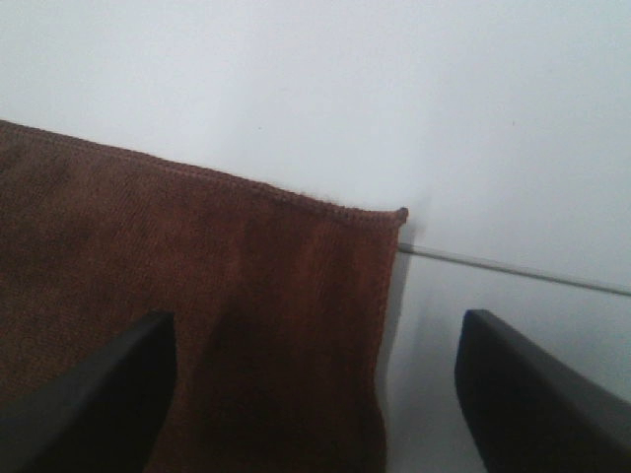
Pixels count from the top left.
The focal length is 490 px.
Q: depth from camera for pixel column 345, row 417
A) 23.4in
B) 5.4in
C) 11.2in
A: B
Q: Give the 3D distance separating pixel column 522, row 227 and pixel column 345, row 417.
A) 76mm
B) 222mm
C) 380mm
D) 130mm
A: A
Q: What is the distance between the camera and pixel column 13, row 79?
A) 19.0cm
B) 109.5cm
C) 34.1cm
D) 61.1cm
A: A
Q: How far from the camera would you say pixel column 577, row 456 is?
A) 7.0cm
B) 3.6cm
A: A
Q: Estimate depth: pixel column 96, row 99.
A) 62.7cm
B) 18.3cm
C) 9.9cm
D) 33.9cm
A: B
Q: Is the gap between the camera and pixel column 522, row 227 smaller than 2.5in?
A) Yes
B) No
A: B
